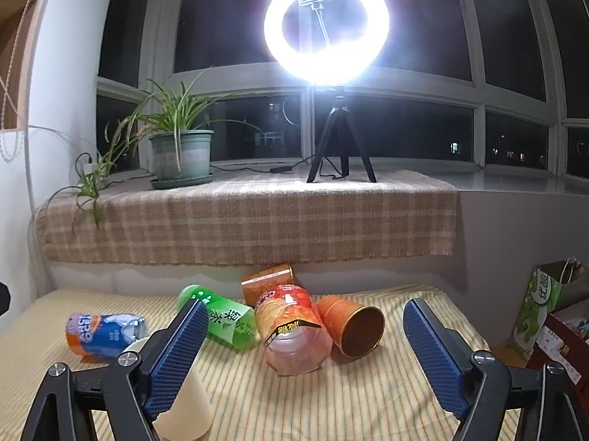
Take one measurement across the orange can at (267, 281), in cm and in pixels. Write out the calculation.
True size ≈ 8.6 cm
Edge pixels: (244, 295), (291, 268)
Size in the image = √((291 - 244)² + (295 - 268)²) = 54 px
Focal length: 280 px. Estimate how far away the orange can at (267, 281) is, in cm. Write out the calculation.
Distance from the camera = focal length · true size / size in the image = 280 · 8.6 / 54 = 44.6 cm
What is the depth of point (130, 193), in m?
0.47
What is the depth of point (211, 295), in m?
0.37
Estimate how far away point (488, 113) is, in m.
1.12
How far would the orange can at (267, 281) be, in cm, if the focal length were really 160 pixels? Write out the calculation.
Distance from the camera = focal length · true size / size in the image = 160 · 8.6 / 54 = 25.5 cm
